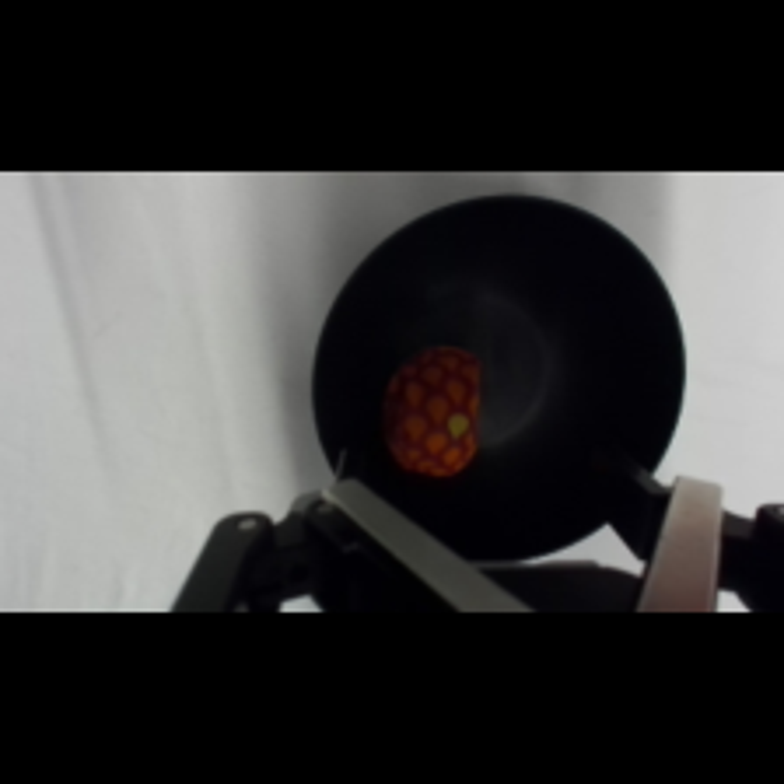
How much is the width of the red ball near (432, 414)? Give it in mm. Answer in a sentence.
To fit around the red ball near (432, 414), the fingers should spread 52 mm.
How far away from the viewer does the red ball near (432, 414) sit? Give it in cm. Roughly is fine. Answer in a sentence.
Seen from the camera, the red ball near (432, 414) lies at a depth of 24 cm.
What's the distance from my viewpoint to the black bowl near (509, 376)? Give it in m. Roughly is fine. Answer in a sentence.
From the viewpoint of this photo, the black bowl near (509, 376) is 0.25 m away.
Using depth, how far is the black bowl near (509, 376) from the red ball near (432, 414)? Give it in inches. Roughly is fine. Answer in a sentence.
The estimated distance from the red ball near (432, 414) to the black bowl near (509, 376) is 2 in.
